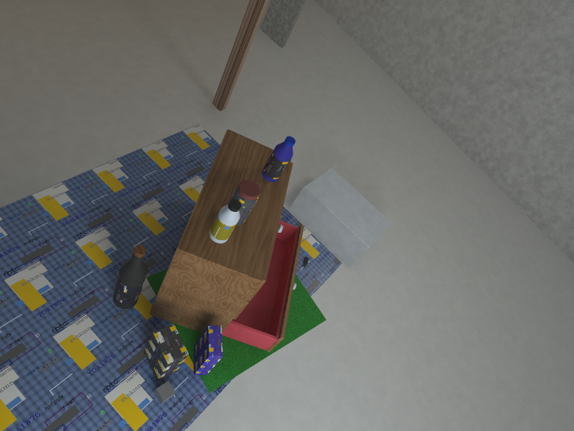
<question>Please compute the straight-line distance between the jar at pixel (246, 198) and the box at pixel (208, 350).</question>
<answer>45 centimetres.</answer>
<question>What distance is the block at pixel (164, 392) from the camera at?</question>
<answer>123 centimetres.</answer>
<question>farther from camera: the spot at pixel (182, 140) than the bottle at pixel (225, 222)?</question>
<answer>Yes.</answer>
<question>Which is at a greater distance from the camera, the spot at pixel (361, 286) or the jar at pixel (246, 198)?</question>
<answer>The spot at pixel (361, 286).</answer>
<question>Where along the depth axis is the box at pixel (208, 350), counting from the camera?</question>
<answer>121 centimetres.</answer>
<question>The spot at pixel (183, 154) vs the spot at pixel (209, 222): is the first one nearer the camera?</question>
<answer>No.</answer>
<question>Give me the depth of the spot at pixel (252, 343).</question>
<answer>144 centimetres.</answer>
